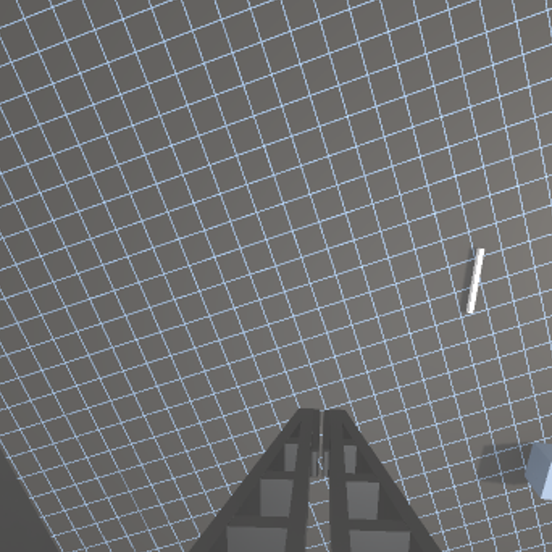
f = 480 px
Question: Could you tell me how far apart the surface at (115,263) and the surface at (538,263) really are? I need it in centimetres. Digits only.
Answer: 23

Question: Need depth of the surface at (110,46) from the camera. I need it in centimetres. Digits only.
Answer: 25

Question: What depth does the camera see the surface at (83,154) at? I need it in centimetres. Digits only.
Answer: 26

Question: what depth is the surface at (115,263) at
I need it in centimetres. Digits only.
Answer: 27

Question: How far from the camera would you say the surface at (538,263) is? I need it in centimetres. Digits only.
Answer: 25

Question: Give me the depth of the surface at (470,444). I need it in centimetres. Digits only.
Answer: 27

